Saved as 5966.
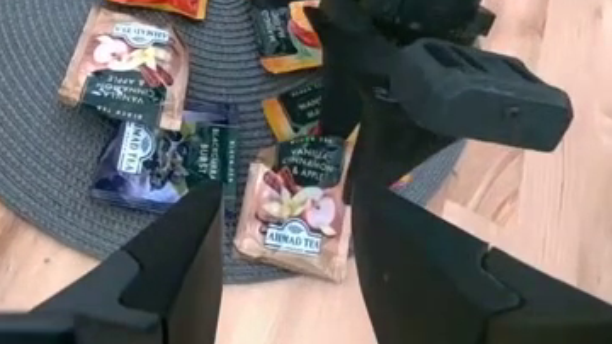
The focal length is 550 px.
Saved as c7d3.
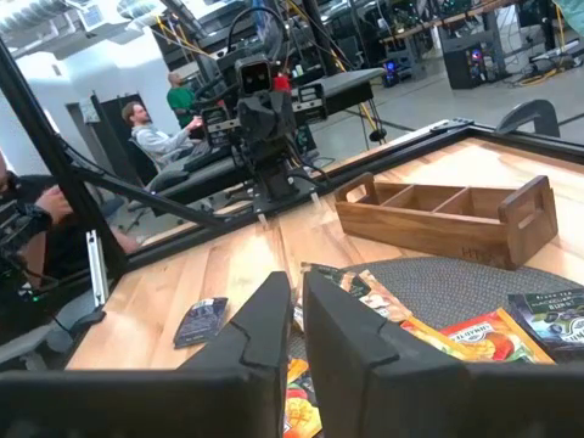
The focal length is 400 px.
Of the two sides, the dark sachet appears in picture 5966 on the left.
